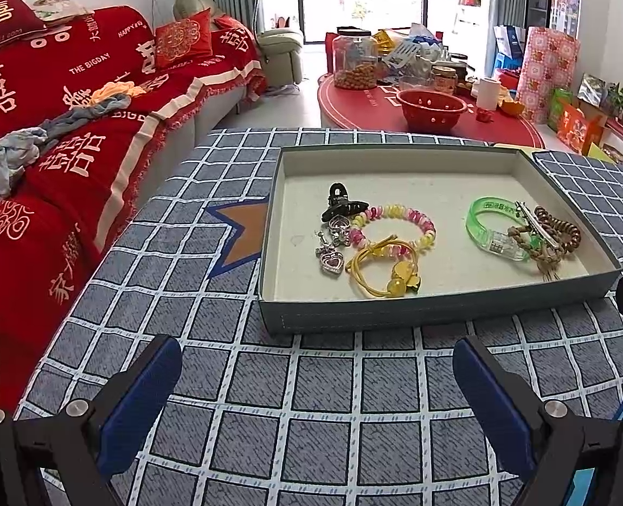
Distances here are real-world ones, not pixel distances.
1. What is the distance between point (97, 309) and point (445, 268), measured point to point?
283 mm
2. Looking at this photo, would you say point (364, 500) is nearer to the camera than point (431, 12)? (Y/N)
Y
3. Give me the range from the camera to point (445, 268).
246 mm
